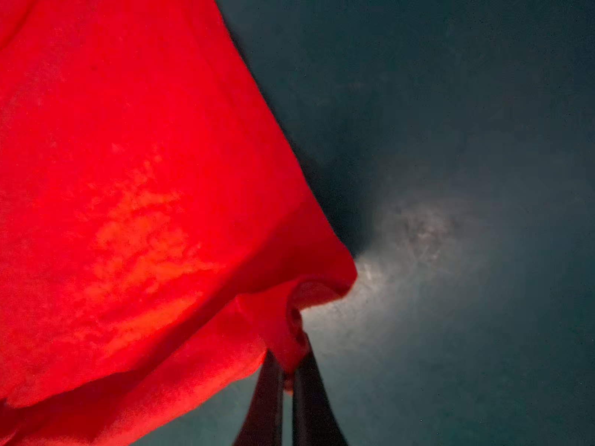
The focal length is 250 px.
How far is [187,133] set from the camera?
0.401ft

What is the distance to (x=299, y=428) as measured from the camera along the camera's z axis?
66mm

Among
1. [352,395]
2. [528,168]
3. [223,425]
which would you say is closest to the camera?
[528,168]

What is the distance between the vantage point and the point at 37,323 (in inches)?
7.28

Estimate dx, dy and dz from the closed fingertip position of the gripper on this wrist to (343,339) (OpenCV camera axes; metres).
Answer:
(0.034, 0.012, 0.046)

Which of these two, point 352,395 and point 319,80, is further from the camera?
point 352,395

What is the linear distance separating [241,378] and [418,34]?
18.8 cm

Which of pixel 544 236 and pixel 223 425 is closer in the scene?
pixel 544 236

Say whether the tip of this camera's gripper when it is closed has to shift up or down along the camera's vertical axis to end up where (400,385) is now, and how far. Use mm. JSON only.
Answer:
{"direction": "down", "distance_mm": 35}

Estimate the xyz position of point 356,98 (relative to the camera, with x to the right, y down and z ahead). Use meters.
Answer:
(0.024, -0.049, 0.105)

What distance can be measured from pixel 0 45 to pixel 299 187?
18.3 cm

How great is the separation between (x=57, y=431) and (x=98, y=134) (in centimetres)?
22.7

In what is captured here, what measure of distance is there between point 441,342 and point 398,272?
0.134ft

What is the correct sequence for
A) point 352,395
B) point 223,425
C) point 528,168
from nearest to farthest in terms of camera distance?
point 528,168 → point 352,395 → point 223,425

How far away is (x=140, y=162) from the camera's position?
130mm

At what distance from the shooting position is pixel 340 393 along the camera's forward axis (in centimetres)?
15.3

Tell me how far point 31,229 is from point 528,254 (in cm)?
28.6

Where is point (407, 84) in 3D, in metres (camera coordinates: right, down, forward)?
(0.043, -0.051, 0.101)

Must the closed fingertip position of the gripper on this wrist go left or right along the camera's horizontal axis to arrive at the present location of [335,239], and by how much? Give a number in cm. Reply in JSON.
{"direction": "right", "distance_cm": 2.7}

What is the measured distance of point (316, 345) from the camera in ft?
0.477

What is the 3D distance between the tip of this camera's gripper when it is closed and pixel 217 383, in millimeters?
84

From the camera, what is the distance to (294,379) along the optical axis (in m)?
0.077

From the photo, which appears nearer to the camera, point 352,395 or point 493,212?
point 493,212

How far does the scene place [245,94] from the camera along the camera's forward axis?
4.42 inches

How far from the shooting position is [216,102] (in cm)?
11.6

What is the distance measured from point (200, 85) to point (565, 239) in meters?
0.167

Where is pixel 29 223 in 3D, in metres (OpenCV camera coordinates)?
(-0.187, 0.001, 0.158)
